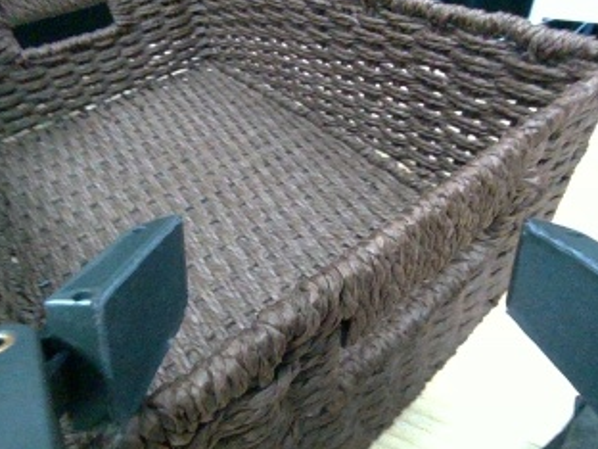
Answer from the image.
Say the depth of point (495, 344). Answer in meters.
0.205 meters

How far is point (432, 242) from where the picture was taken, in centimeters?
11.2 centimeters

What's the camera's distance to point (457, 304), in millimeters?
161 millimeters

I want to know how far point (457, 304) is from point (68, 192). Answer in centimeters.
28.0 centimeters

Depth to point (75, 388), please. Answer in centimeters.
6.5 centimeters

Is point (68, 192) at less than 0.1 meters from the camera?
no

